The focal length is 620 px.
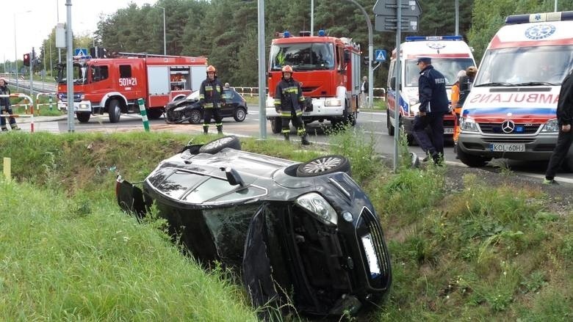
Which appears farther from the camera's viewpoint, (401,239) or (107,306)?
(401,239)

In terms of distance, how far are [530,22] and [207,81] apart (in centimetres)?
698

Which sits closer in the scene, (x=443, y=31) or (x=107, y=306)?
(x=107, y=306)

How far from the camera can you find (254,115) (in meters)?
28.5

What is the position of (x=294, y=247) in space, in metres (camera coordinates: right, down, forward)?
(0.07, 0.74, 5.29)

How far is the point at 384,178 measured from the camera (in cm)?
870

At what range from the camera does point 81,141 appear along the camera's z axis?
13664mm

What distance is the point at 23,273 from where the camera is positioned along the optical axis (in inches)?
179

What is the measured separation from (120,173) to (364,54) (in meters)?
48.0

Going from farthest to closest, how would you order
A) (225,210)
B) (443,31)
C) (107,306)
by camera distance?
(443,31)
(225,210)
(107,306)

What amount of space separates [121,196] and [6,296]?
3.37 meters

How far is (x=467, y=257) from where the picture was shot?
6.34 meters

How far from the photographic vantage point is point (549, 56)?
32.6 feet

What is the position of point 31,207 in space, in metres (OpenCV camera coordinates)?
(-2.80, 0.52, 6.77)

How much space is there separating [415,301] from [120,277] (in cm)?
318

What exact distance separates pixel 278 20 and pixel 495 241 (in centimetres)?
6099

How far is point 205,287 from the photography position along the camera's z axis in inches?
175

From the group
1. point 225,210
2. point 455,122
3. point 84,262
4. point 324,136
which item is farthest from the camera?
point 324,136

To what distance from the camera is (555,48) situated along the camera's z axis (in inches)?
391

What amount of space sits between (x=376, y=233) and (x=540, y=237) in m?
1.77

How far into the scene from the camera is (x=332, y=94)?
16.5 m

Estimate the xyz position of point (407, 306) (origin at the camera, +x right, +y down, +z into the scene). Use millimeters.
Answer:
(1226, 1483, 6266)

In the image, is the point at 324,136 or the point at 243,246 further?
the point at 324,136
